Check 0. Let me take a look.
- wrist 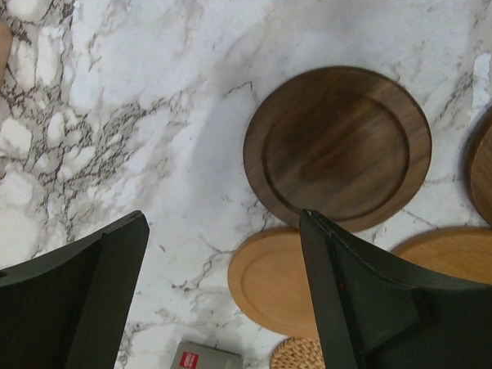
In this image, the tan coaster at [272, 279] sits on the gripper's right.
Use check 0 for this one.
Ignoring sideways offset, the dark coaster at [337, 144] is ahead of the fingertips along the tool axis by 1 in.
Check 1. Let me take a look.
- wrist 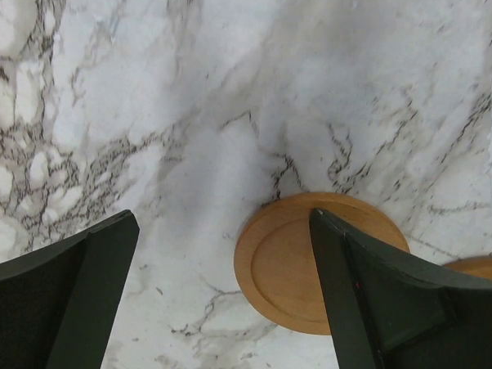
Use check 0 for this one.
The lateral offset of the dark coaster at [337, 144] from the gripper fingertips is 2 in to the right.
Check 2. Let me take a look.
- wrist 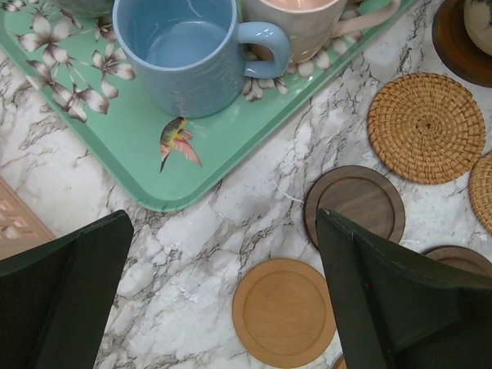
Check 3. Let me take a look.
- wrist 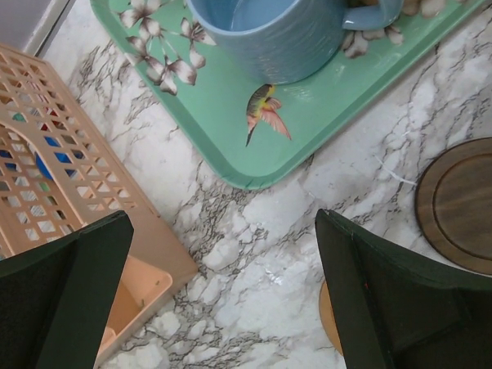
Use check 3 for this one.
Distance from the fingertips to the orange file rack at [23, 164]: 12 in.
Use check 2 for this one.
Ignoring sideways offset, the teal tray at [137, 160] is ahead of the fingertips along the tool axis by 5 in.
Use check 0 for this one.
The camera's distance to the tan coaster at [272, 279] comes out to 8 in.
